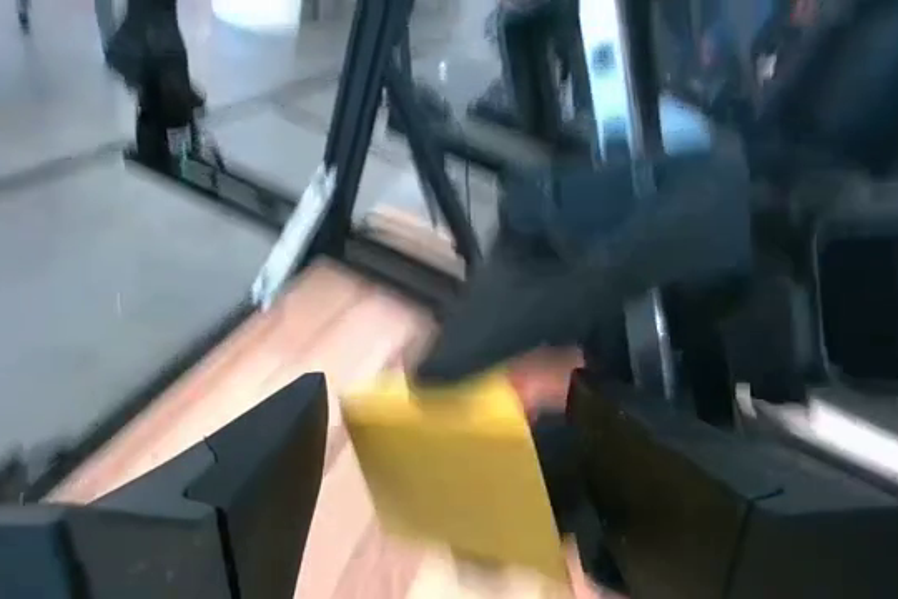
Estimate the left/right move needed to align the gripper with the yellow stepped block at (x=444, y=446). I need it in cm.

left: 0.2cm

